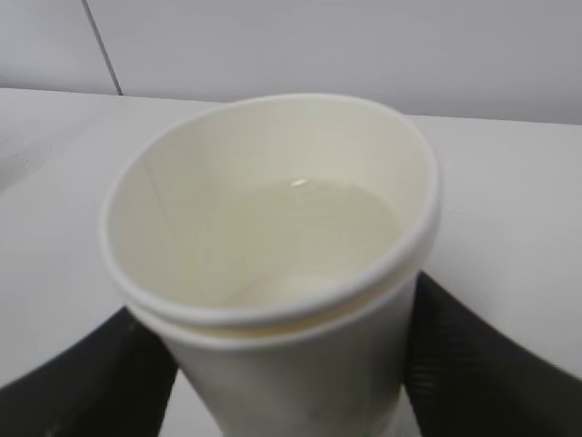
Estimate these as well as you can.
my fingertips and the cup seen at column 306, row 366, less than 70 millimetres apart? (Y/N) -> Y.
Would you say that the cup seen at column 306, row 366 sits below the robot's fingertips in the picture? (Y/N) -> Y.
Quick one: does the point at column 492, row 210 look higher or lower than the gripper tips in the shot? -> Higher.
